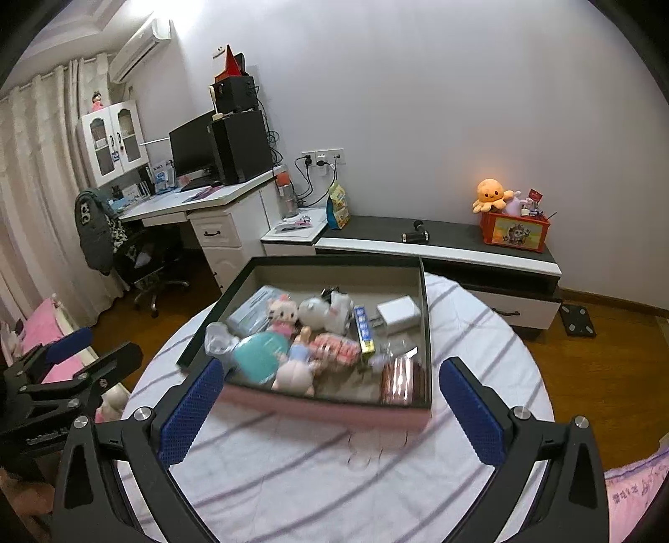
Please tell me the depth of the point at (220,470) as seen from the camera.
The camera is 0.201m from the point at (220,470).

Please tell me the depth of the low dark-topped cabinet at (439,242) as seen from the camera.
The camera is 1.075m from the low dark-topped cabinet at (439,242).

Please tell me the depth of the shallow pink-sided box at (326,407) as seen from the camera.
The camera is 0.218m from the shallow pink-sided box at (326,407).

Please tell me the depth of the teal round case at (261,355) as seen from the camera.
The camera is 0.266m from the teal round case at (261,355).

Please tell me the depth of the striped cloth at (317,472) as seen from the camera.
The camera is 0.200m from the striped cloth at (317,472).

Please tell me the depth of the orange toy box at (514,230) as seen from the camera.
The camera is 0.920m from the orange toy box at (514,230).

